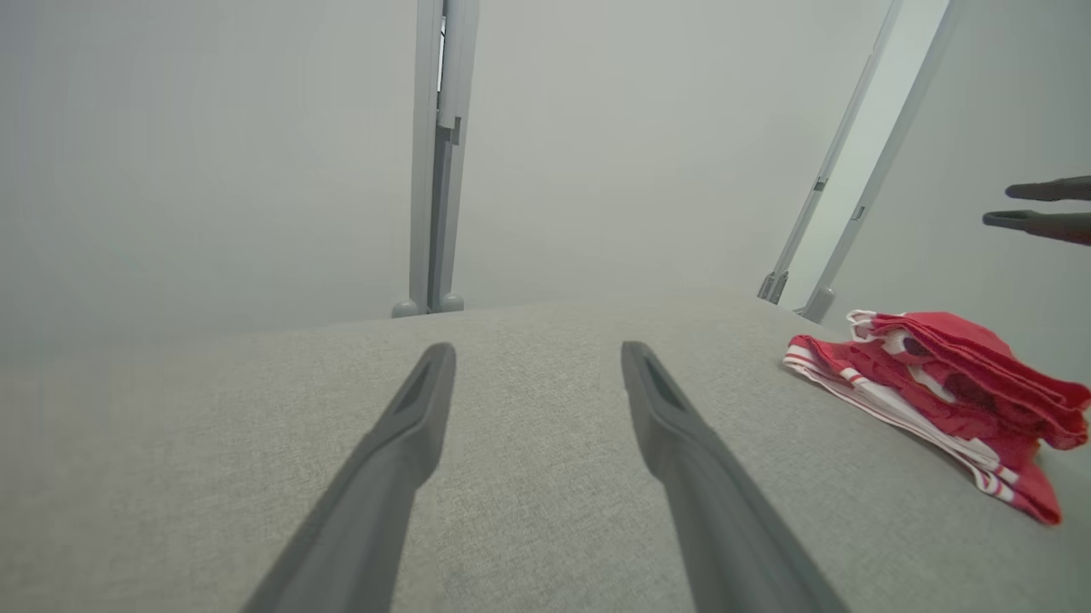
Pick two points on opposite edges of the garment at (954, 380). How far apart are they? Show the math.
Real size ≈ 9.3 cm
Opposite edges: (921, 438), (985, 329)
Apparent size = √((985 - 921)² + (438 - 329)²) = 126 px
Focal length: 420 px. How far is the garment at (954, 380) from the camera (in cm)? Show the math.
Distance from the camera = focal length × real size / apparent size = 420 × 9.3 / 126 = 31.0 cm
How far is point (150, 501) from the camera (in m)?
0.16
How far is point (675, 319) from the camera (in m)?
0.43
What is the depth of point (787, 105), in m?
0.91
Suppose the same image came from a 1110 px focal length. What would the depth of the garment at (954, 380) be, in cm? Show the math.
Distance from the camera = focal length × real size / apparent size = 1110 × 9.3 / 126 = 81.9 cm
